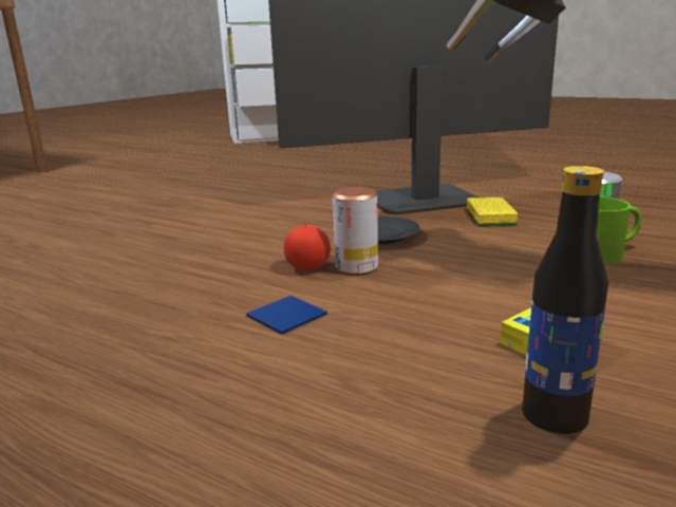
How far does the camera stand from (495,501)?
432 millimetres

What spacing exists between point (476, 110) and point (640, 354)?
2.373 feet

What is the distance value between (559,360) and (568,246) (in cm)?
9.9

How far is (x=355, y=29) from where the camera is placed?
1086mm

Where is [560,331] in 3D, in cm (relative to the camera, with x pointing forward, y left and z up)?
(46.9, -18.5, -6.5)

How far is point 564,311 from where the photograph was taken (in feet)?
1.516

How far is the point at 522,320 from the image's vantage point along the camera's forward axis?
2.111ft

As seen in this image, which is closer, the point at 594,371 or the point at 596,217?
the point at 596,217

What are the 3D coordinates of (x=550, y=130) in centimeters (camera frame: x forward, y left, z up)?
(210.6, -79.5, 46.0)

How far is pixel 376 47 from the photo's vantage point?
110.8cm

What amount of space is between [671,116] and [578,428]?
2321mm

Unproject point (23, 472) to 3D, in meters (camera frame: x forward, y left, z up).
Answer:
(0.486, 0.262, -0.183)

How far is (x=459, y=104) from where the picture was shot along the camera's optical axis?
1194 mm

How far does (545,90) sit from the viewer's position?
1.239m

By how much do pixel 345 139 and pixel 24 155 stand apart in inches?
51.56

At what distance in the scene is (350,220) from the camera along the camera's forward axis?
828 millimetres

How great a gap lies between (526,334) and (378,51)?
70.2 cm

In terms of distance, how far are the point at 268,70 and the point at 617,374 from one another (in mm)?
1523

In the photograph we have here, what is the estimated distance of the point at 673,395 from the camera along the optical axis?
0.547 metres
